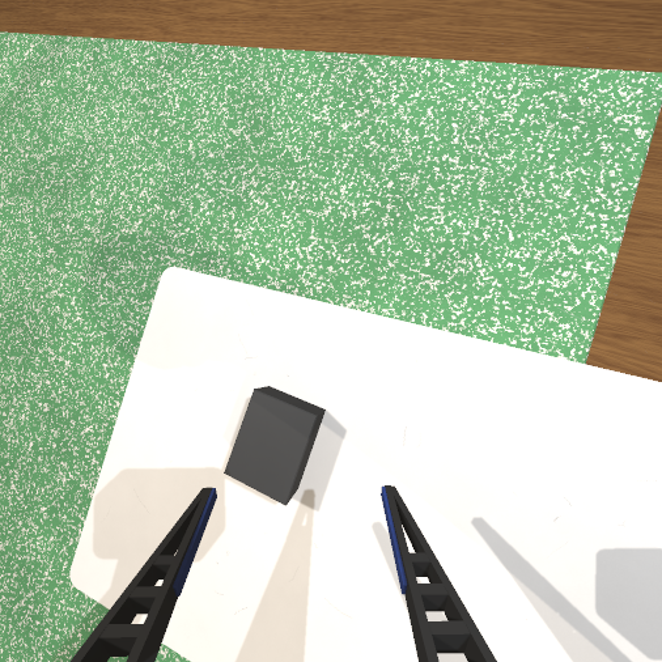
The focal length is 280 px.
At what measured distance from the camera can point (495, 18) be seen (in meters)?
1.087

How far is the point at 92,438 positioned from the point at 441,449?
27.3cm

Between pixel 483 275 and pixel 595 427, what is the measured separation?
0.349 ft

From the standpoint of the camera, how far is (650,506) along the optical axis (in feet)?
0.512

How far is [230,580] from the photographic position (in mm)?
194

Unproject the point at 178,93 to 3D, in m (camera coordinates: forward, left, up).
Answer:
(0.252, 0.139, 0.215)

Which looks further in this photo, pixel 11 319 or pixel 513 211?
pixel 11 319

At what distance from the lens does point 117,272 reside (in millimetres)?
243

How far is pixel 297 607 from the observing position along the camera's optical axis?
0.602 ft

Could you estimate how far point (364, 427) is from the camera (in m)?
0.188

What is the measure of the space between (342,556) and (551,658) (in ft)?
0.393

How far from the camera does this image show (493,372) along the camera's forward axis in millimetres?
178

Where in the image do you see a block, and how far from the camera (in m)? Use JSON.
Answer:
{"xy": [275, 442], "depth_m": 0.173}

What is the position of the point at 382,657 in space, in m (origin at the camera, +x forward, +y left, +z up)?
(0.171, -0.031, -0.198)

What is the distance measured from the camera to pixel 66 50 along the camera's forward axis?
288 millimetres

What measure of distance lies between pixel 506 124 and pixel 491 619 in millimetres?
306
